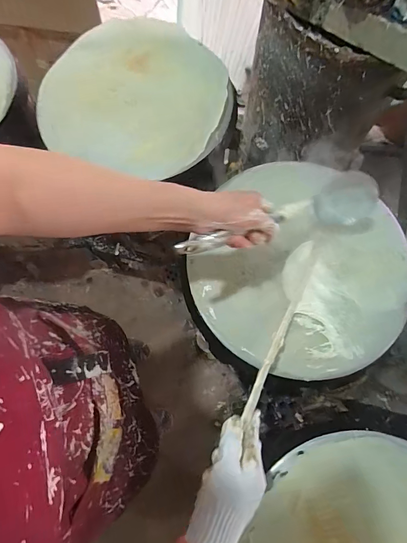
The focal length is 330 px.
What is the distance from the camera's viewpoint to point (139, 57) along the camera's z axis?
68.2 centimetres

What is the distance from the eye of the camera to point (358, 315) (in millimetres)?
553

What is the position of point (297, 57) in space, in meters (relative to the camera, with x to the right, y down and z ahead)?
(0.195, -0.443, 0.680)

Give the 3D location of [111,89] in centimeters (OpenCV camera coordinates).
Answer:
(-18.5, -36.8, 66.3)

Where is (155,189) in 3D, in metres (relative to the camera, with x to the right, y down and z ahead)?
(-0.053, -0.090, 0.360)

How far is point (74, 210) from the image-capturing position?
0.340 meters

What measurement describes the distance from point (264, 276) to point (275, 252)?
0.161ft

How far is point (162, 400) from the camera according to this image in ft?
4.370

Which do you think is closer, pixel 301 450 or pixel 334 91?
pixel 301 450

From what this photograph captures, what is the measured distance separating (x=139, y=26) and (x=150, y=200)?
559mm

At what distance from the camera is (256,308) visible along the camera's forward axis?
0.536m

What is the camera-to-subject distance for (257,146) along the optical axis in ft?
3.145

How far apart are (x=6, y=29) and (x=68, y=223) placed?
1.607 m

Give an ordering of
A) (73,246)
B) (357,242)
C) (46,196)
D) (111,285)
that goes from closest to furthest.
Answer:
(46,196) → (357,242) → (73,246) → (111,285)

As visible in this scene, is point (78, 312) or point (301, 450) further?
point (78, 312)

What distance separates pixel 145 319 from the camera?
1.360 metres

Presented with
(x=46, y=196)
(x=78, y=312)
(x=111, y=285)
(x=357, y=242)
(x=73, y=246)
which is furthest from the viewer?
(x=111, y=285)

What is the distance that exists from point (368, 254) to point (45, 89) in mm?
698

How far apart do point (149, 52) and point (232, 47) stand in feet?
2.285

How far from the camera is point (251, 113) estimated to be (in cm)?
92.3

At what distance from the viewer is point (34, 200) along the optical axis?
1.031 feet

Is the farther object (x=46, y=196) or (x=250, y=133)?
(x=250, y=133)

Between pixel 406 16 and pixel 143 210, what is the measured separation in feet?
1.923
